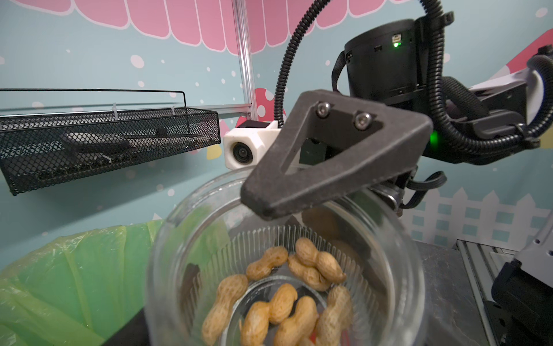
1. how far apart the point at (194, 304) and the point at (228, 63)
Report lengths in m. Number only.
0.853
2. ok so the point at (194, 304) and the point at (228, 63), which one is further away from the camera in this shot
point at (228, 63)
3. From the camera, how far is the point at (439, 279), in m? Number only.
0.456
4. Relative to the camera, is the point at (210, 85) farther off than the point at (398, 286)? Write 1 for yes and 0 for no.
1
5. Does the point at (167, 300) or the point at (90, 31) sit farther from the camera?
point at (90, 31)
6. distance from the point at (398, 286) to the point at (210, 85), in m? Number only.
0.783
7. Based on this photo, what's the distance between the point at (439, 279) and the point at (167, 300), in m? Number only.
0.605
